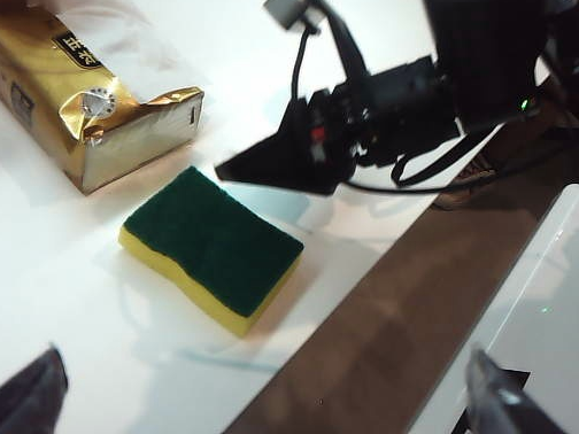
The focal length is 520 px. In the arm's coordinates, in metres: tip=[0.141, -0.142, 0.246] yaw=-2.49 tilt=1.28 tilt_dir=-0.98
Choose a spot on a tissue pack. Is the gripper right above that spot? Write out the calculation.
Tissue pack: at (77, 109)
Spot straight below the gripper: below the picture
Gap right in the picture: about -0.115 m
Gap up in the picture: about 0.221 m
Picture right, in the arm's axes = (cos(yaw), sin(yaw)) = (cos(-2.49), sin(-2.49)) = (-0.795, -0.606)
Picture up, in the arm's axes = (-sin(yaw), cos(yaw)) = (0.606, -0.795)
Move = gap right * picture right + gap up * picture up = -0.115 * (-0.795, -0.606) + 0.221 * (0.606, -0.795) = (0.225, -0.106) m
New position = tip + move = (0.141, -0.142) + (0.225, -0.106) = (0.366, -0.248) m
Length of the move = sqrt(0.225^2 + (-0.106)^2) = 0.249 m
Lined up (within 0.02 m)? 0.249 >= 0.02, so no
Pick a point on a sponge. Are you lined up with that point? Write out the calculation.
Sponge: at (225, 256)
Spot straight below the gripper: below the picture
Gap right in the picture: about -0.003 m
Gap up in the picture: about 0.152 m
Picture right, in the arm's axes = (cos(yaw), sin(yaw)) = (cos(-2.49), sin(-2.49)) = (-0.795, -0.606)
Picture up, in the arm's axes = (-sin(yaw), cos(yaw)) = (0.606, -0.795)
Move = gap right * picture right + gap up * picture up = -0.003 * (-0.795, -0.606) + 0.152 * (0.606, -0.795) = (0.094, -0.119) m
New position = tip + move = (0.141, -0.142) + (0.094, -0.119) = (0.235, -0.261) m
Length of the move = sqrt(0.094^2 + (-0.119)^2) = 0.152 m
Lined up (within 0.02 m)? 0.152 >= 0.02, so no
